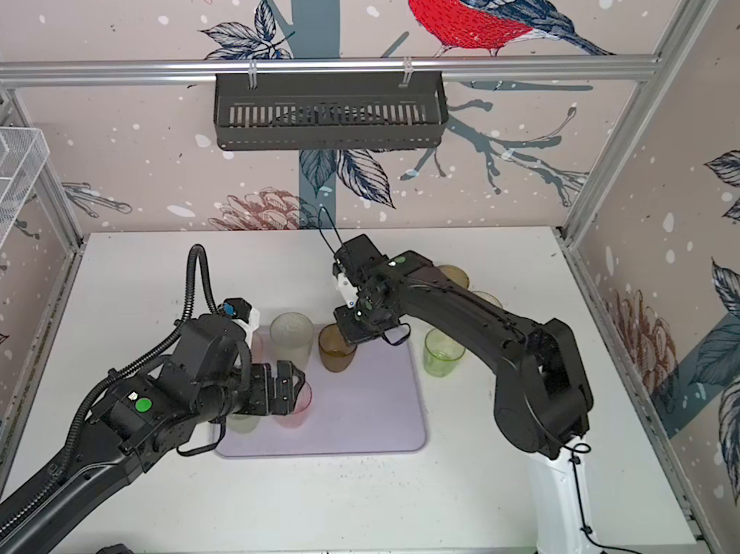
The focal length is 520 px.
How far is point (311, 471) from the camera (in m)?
0.881
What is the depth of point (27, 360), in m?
1.076
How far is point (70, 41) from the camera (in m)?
0.919
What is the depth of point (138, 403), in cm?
51.1
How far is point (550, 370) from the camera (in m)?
0.603
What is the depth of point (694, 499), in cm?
88.9
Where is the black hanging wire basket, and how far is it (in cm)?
(250, 115), 94.7 cm
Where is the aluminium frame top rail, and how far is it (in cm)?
(5, 65), 93.7 cm
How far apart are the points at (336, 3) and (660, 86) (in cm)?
60.9
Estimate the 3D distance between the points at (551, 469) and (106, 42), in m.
0.937
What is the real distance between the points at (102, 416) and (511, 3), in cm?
90.0
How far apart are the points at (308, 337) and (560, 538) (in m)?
0.469
